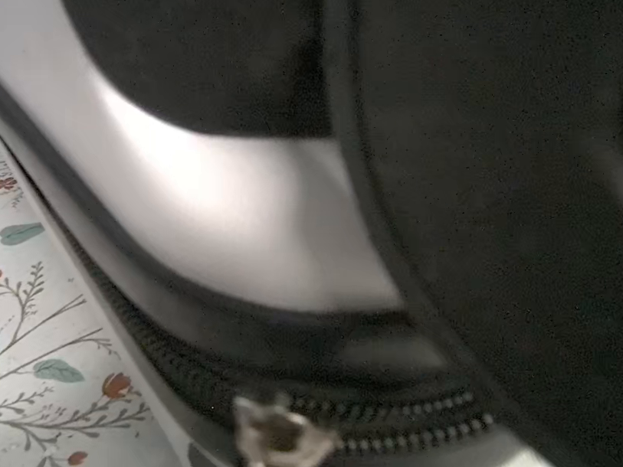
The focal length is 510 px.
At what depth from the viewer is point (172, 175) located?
0.070 meters

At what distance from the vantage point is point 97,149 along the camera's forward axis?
0.078 meters

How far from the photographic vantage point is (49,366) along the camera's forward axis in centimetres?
20.7

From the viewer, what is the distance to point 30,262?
0.252 meters

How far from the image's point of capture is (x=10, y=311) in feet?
0.747

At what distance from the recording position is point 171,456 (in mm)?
184

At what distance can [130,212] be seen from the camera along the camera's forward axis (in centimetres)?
7.8
